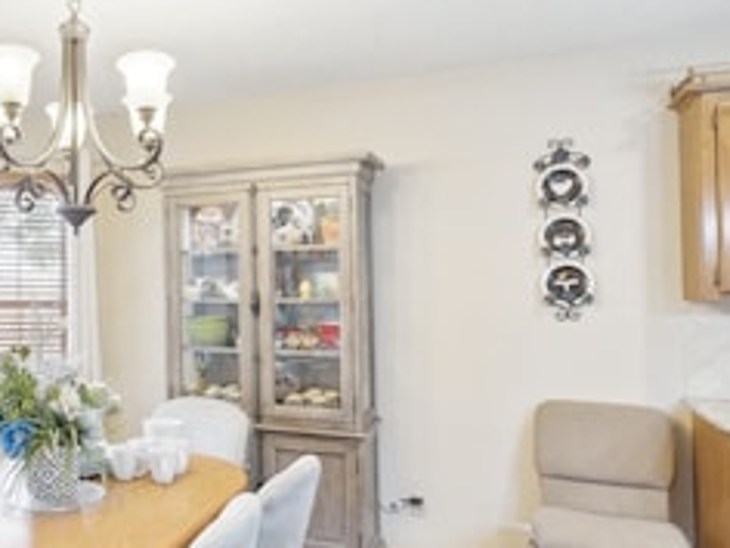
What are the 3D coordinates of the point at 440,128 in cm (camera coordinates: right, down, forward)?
(29, -71, 392)

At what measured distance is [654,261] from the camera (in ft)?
12.3

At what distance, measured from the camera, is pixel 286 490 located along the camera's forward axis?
6.47 feet

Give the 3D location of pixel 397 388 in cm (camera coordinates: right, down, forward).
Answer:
(10, 60, 391)

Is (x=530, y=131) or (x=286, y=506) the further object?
(x=530, y=131)

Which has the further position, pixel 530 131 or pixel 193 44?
pixel 530 131

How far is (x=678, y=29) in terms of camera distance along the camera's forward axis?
364 centimetres

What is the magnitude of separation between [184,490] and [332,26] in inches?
76.3

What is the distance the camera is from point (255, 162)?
3640 millimetres

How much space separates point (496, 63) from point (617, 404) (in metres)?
1.68

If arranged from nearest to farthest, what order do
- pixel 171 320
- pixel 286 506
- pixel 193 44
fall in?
pixel 286 506, pixel 193 44, pixel 171 320

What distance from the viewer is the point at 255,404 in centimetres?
364

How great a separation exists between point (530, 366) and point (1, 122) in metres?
2.73

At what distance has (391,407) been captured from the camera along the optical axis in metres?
3.92

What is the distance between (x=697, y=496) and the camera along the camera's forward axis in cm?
352

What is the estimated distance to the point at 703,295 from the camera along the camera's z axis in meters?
3.45

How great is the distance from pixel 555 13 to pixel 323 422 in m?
1.99

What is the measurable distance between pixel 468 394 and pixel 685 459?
90cm

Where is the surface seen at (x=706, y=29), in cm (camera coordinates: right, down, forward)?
(131, -101, 369)

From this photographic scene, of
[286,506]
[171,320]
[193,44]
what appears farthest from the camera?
[171,320]

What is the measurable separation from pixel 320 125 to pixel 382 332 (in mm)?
1152

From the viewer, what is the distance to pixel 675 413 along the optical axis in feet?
12.2
